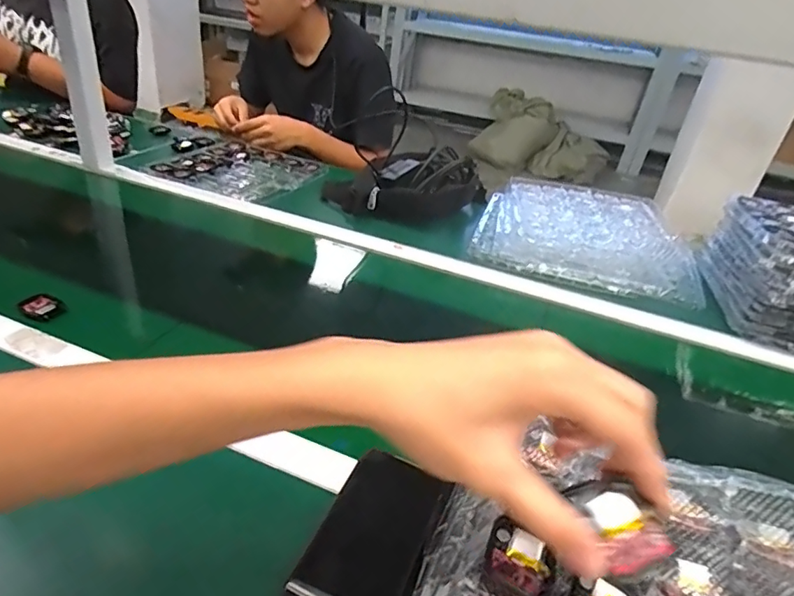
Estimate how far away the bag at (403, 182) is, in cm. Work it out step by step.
Endpoints: (329, 203), (470, 156)
Actual span: about 27.7 cm
Span in pixels = sqrt((470 - 329)^2 + (203 - 156)^2) = 149 px
Focal length: about 520 px
Depth = focal length * actual span / span in pixels = 520 * 27.7 / 149 = 96.7 cm
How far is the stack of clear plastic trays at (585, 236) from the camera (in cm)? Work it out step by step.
Endpoints: (471, 234), (701, 278)
Actual span: about 40.9 cm
Span in pixels = sqrt((701 - 471)^2 + (278 - 234)^2) = 234 px
Depth = focal length * actual span / span in pixels = 520 * 40.9 / 234 = 90.9 cm
